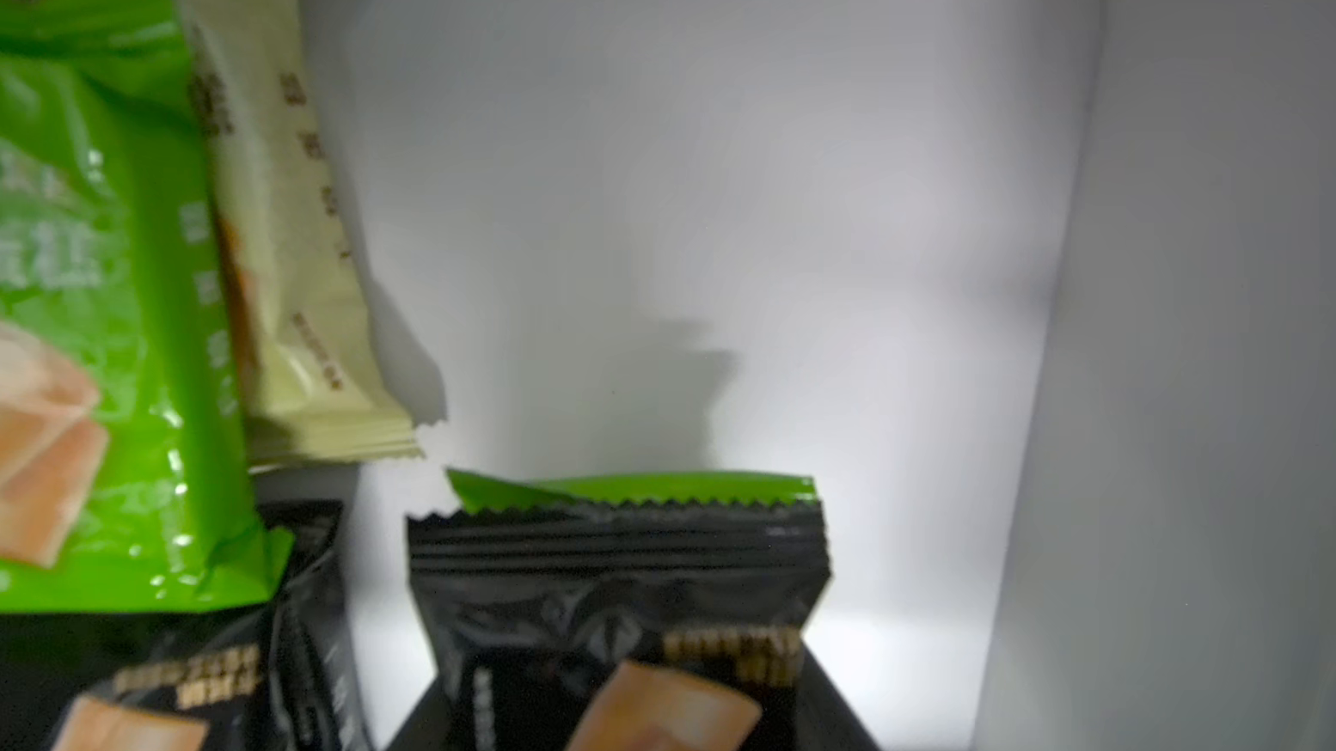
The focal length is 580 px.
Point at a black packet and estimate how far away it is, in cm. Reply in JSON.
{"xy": [612, 623], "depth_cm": 6.4}
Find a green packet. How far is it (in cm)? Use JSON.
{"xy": [4, 301], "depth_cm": 6.6}
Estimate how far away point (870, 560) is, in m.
0.12
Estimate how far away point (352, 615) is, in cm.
10.8
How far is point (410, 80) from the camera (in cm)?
9.1
